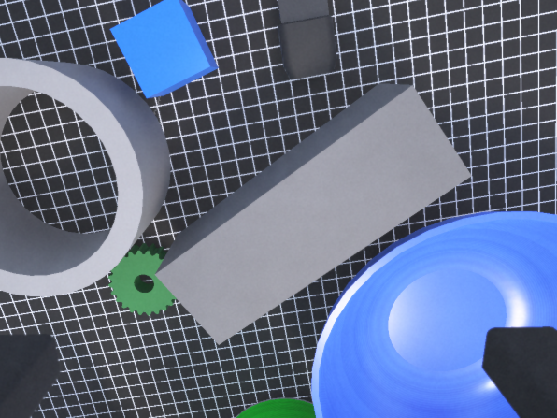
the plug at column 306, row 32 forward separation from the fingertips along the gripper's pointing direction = 116 millimeters
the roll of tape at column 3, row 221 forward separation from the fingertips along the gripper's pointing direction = 112 millimeters
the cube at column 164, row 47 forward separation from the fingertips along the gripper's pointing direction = 101 millimeters
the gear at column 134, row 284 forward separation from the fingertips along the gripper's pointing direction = 121 millimeters
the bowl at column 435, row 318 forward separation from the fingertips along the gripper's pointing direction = 126 millimeters
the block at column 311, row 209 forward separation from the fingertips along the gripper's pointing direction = 84 millimeters
